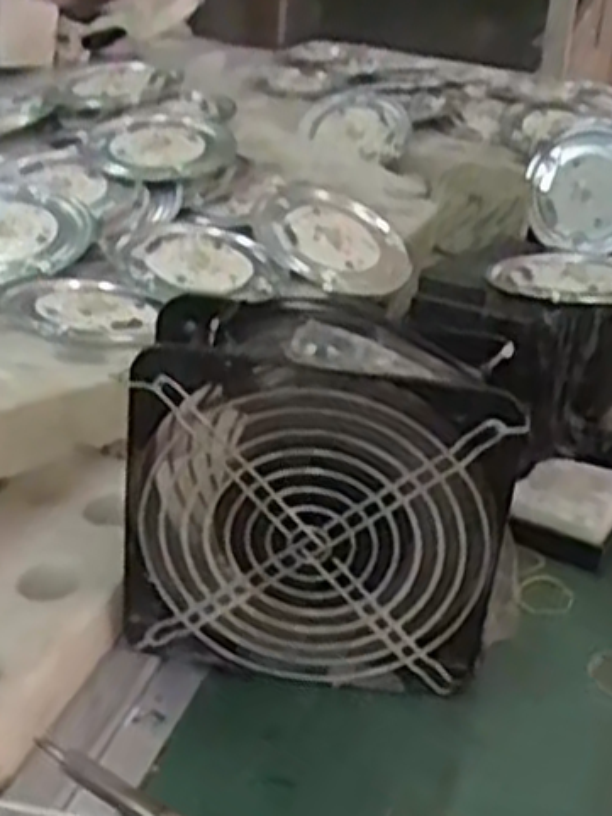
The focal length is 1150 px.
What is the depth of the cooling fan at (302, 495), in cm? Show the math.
Edges: (125, 449), (525, 449)
Physical span ≈ 16.4 cm
Span in pixels = 525 - 125 = 400 px
Depth = focal length * physical span / span in pixels = 1150 * 16.4 / 400 = 47.1 cm
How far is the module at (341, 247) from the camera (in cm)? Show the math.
Edges: (264, 203), (405, 284)
Physical span ≈ 10.7 cm
Span in pixels = sqrt((405 - 264)^2 + (284 - 203)^2) = 163 px
Depth = focal length * physical span / span in pixels = 1150 * 10.7 / 163 = 75.5 cm
